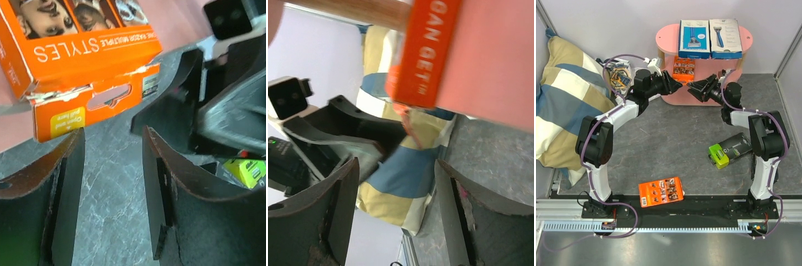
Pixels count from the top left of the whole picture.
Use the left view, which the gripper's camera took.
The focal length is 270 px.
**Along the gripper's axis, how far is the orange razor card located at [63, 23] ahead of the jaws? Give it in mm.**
Around 34 mm forward.

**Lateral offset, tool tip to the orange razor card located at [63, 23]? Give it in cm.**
Around 2.4 cm to the left.

